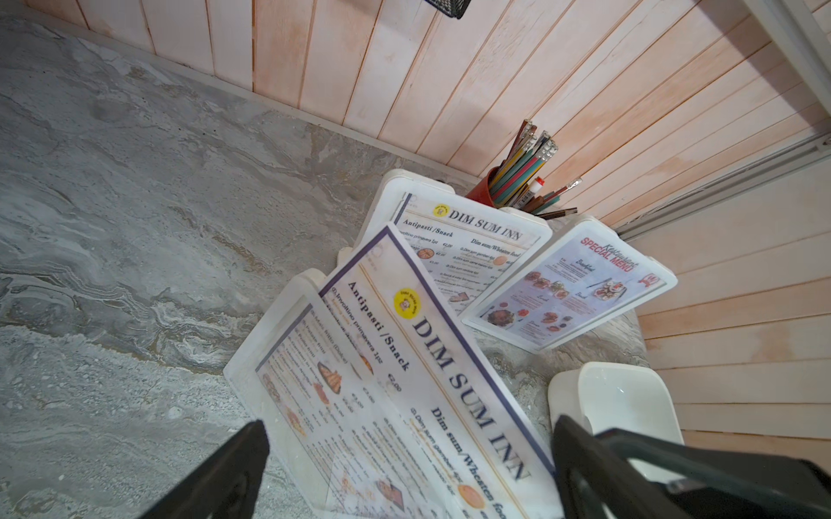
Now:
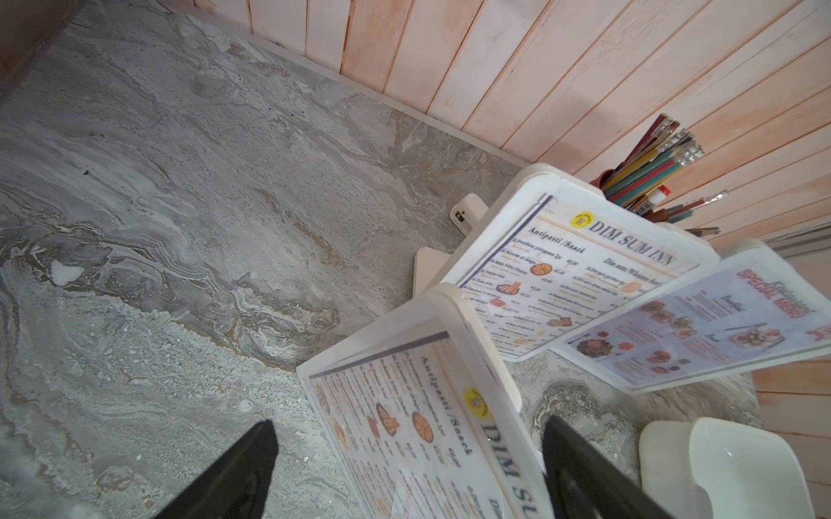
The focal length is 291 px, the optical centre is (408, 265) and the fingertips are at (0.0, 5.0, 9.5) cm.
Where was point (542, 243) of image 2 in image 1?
[418, 231]
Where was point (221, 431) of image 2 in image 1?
[150, 439]
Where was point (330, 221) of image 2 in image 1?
[250, 231]
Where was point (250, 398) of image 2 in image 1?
[179, 405]
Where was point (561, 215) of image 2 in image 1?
[424, 208]
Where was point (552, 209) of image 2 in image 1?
[415, 204]
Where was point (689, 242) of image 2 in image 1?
[527, 221]
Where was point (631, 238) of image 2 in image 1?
[483, 221]
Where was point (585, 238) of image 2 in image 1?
[449, 224]
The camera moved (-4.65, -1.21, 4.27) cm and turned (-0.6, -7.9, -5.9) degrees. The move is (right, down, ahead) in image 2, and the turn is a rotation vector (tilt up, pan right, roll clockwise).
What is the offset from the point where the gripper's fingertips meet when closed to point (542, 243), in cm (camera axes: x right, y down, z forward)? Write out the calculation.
Same point in image 1: (418, 231)
Lens distortion: small
With the camera's turn undone = (418, 231) rotated by (0.6, 7.9, 5.9) degrees = (462, 231)
Disparity in x = 462 - 542 = -80 px
Pixels from centre = 462 - 408 = 54 px
Depth = (focal length × move right - pixels from centre × move ahead) / disparity = (291 × (-4.65) - 54 × 4.27) / (-80) = (-1353.15 - 230.58) / (-80) = -1583.73 / (-80) = 19.8 cm
Right of the camera = (x - centre x) × depth / focal length = (542 - 408) × 19.8 / 291 = 9.1 cm
Down from the camera = (y - centre y) × depth / focal length = (243 - 265) × 19.8 / 291 = -1.5 cm
From the fingertips = (right, down, depth) - fingertips = (9.1, -1.5, 19.8) - (0.0, 5.0, 9.5) = (9.1, -6.5, 10.3) cm
Would the fingertips close on that exact spot? no
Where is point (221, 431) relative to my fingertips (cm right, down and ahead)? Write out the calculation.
Same point in image 1: (150, 439)
Lens distortion: small
With the camera's turn undone = (150, 439) rotated by (0.6, 7.9, 5.9) degrees = (201, 395)
Disparity in y = 395 - 431 = -36 px
Pixels from centre = 395 - 265 = 130 px
Depth = (focal length × move down - pixels from centre × move ahead) / disparity = (291 × (-1.21) - 130 × 4.27) / (-36) = (-352.11 - 555.1) / (-36) = -907.21 / (-36) = 25.2 cm
Right of the camera ≈ -16.2 cm
Down from the camera ≈ 13.5 cm
From the fingertips = (right, down, depth) - fingertips = (-16.2, 13.5, 25.2) - (0.0, 5.0, 9.5) = (-16.2, 8.5, 15.7) cm
Would the fingertips close on that exact spot? no
